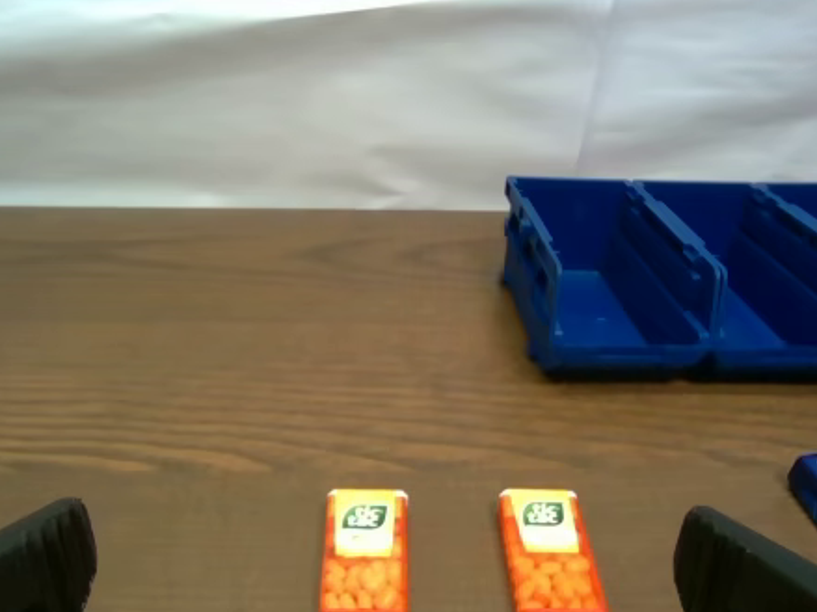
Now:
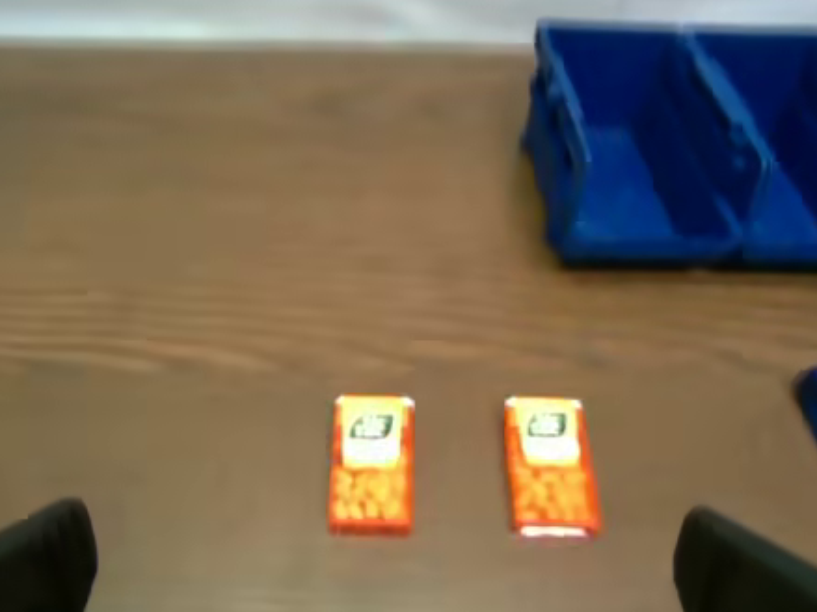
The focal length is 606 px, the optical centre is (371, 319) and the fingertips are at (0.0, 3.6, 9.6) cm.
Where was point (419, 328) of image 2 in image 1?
[411, 432]
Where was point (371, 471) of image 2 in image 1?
[364, 561]
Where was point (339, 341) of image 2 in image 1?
[332, 444]
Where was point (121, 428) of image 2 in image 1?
[109, 526]
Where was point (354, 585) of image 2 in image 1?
out of view
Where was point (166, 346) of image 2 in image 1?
[159, 450]
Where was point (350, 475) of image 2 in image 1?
[343, 567]
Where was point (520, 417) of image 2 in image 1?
[516, 507]
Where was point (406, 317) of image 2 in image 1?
[397, 422]
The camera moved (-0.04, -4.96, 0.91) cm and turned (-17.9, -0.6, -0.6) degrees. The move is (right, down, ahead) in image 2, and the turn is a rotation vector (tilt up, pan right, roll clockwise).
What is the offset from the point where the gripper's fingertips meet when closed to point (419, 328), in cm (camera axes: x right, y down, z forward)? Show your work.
Same point in image 1: (411, 432)
Lens distortion: small
With the camera's turn undone = (411, 432) rotated by (17.9, 0.6, 0.6) degrees = (417, 241)
Disparity in y = 241 - 328 = -87 px
Pixels from centre = 241 - 319 = -78 px
Depth = (focal length × move down - pixels from centre × move ahead) / disparity = (606 × (-4.96) - (-78) × 0.91) / (-87) = (-3005.76 - (-70.98)) / (-87) = -2934.78 / (-87) = 33.7 cm
Right of the camera = (x - centre x) × depth / focal length = (419 - 371) × 33.7 / 606 = 2.7 cm
Down from the camera = (y - centre y) × depth / focal length = (328 - 319) × 33.7 / 606 = 0.5 cm
Offset = (right, down, depth) - fingertips = (2.7, 0.5, 33.7) - (0.0, 3.6, 9.6) = (2.7, -3.1, 24.1) cm
If I closed now, would that point be between the fingertips? no
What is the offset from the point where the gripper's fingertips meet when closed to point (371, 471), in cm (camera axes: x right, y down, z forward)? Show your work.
Same point in image 1: (364, 561)
Lens distortion: small
With the camera's turn undone = (364, 561) rotated by (17.9, 0.6, 0.6) degrees = (369, 360)
Disparity in y = 360 - 471 = -111 px
Pixels from centre = 360 - 319 = 41 px
Depth = (focal length × move down - pixels from centre × move ahead) / disparity = (606 × (-4.96) - 41 × 0.91) / (-111) = (-3005.76 - 37.31) / (-111) = -3043.07 / (-111) = 27.4 cm
Right of the camera = (x - centre x) × depth / focal length = (371 - 371) × 27.4 / 606 = 0.0 cm
Down from the camera = (y - centre y) × depth / focal length = (471 - 319) × 27.4 / 606 = 6.9 cm
Offset = (right, down, depth) - fingertips = (0.0, 6.9, 27.4) - (0.0, 3.6, 9.6) = (0.0, 3.3, 17.8) cm
If I closed now, would that point be between the fingertips? no
